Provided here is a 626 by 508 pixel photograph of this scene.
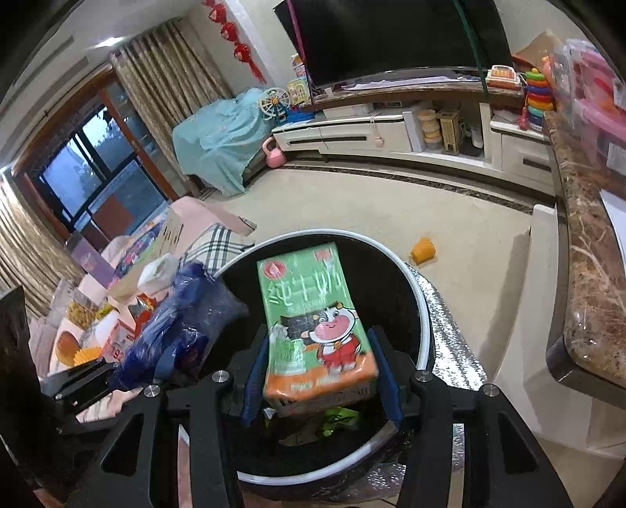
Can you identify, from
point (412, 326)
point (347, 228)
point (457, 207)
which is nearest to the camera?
point (412, 326)

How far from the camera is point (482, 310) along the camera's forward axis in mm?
564

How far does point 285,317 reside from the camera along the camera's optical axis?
0.11 meters

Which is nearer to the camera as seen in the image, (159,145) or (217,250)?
(217,250)

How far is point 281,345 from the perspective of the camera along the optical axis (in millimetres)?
100

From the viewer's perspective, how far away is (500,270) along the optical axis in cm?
60.4

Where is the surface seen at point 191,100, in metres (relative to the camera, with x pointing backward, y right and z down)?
(-1.896, -1.392, -1.857)

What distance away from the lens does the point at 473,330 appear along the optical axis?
54.3cm

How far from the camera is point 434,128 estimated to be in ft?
2.87

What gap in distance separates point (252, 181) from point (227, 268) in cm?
189.5

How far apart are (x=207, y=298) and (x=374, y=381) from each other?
0.12m

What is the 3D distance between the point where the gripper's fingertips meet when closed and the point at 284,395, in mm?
48

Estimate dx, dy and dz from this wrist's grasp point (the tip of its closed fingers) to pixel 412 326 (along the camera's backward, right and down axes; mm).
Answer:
(-6, 56, -1)

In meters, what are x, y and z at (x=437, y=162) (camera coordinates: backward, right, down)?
(-0.941, 0.550, -0.492)

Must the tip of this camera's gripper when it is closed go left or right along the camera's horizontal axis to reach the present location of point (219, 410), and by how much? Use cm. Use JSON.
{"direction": "left", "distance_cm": 3.1}

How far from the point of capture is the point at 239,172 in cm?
170.9

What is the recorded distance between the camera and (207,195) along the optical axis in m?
2.23

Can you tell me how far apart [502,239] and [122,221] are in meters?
4.45

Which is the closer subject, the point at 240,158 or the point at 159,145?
the point at 240,158

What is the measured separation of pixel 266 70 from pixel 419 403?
223.5 cm

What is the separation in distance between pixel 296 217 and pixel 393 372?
1.24 metres

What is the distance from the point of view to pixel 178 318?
0.13 meters

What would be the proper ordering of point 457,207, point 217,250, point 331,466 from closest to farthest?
point 331,466, point 217,250, point 457,207

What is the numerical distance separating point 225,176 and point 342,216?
1.16m

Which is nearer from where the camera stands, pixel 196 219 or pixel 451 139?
pixel 196 219

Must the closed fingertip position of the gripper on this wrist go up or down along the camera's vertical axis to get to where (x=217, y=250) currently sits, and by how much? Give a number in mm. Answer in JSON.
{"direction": "up", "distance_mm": 64}

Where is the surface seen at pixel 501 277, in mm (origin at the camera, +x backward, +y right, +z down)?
(-590, 567, 27)
